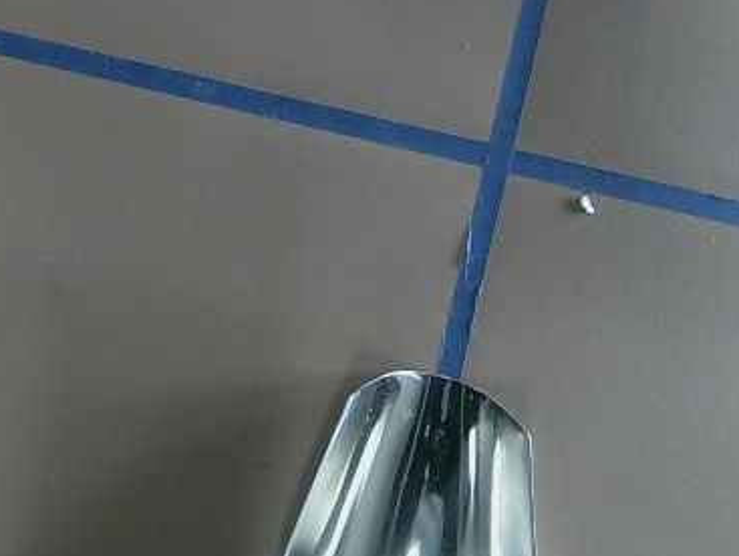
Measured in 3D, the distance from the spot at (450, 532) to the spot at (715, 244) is 154 mm.
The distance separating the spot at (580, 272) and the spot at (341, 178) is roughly 102 mm.
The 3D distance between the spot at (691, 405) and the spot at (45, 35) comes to 295 mm.
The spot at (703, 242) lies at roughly 371 mm from the camera.
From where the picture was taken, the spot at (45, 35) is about 368 mm away.
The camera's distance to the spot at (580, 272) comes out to 369 mm.
